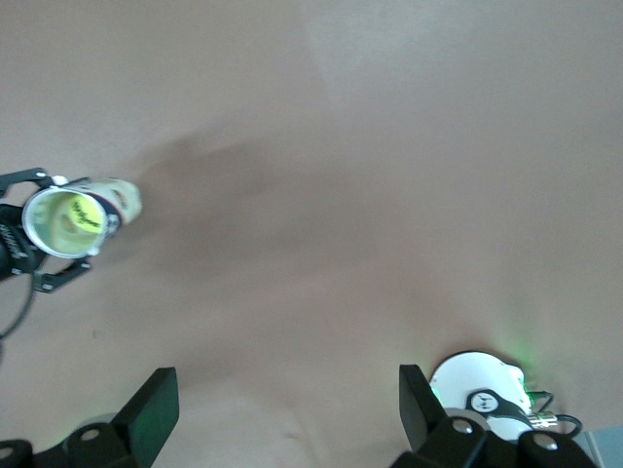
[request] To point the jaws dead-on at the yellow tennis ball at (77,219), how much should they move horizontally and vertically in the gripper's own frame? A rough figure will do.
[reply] left: 24 cm, up: 5 cm
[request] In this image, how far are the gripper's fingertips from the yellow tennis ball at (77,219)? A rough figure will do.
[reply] roughly 36 cm
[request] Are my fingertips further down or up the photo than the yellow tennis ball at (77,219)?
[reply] down
